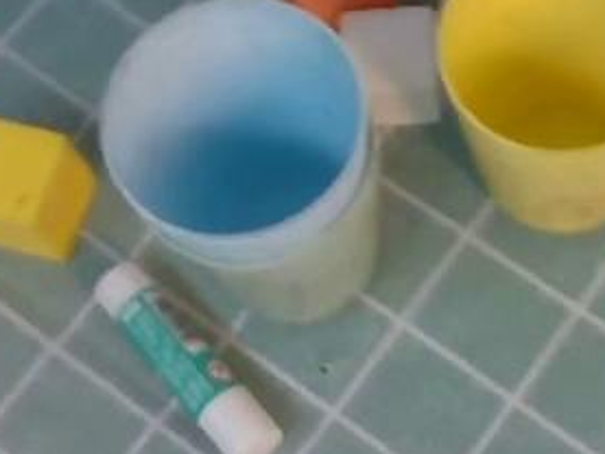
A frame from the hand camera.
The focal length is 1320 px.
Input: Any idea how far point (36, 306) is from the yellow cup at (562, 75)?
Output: 21.7 centimeters.
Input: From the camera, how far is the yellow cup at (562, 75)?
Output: 48.8 centimeters.
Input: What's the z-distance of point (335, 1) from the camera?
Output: 50.4 centimeters.
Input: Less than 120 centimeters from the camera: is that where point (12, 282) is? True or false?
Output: True.
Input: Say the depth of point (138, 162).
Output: 41.5 centimeters.
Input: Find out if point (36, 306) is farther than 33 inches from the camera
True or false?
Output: False.
